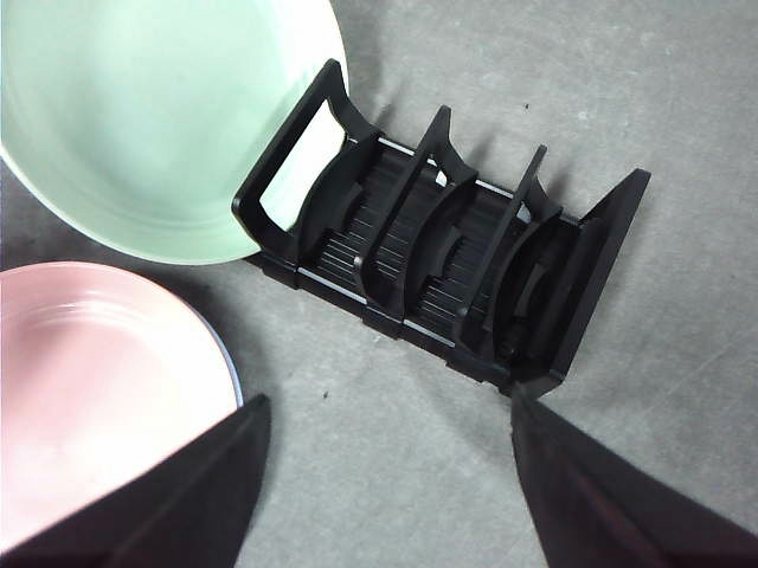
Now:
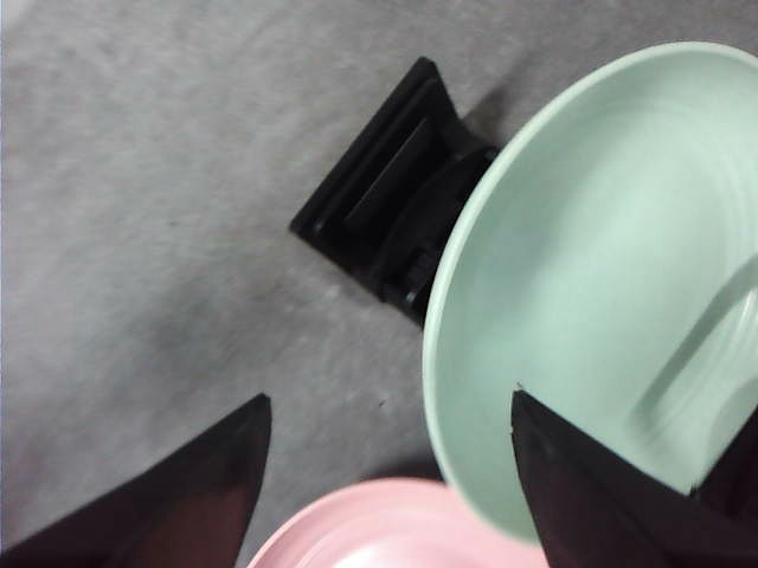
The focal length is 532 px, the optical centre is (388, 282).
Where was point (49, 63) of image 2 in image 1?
out of view
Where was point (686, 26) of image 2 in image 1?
out of view
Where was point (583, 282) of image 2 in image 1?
[150, 51]
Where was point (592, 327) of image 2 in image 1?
[169, 94]
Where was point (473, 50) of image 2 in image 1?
out of view
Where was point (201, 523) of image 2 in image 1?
on the gripper
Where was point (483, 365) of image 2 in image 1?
[55, 94]
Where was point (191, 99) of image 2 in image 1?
out of view
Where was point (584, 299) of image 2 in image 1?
[155, 67]
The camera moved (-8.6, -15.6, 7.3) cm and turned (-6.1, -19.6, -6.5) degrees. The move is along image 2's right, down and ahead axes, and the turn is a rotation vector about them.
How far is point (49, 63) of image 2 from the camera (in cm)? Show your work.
In image 1: out of view, so can't triangulate
Estimated depth: about 49.4 cm
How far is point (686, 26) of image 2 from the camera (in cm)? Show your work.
In image 1: out of view, so can't triangulate
Estimated depth: about 32.3 cm
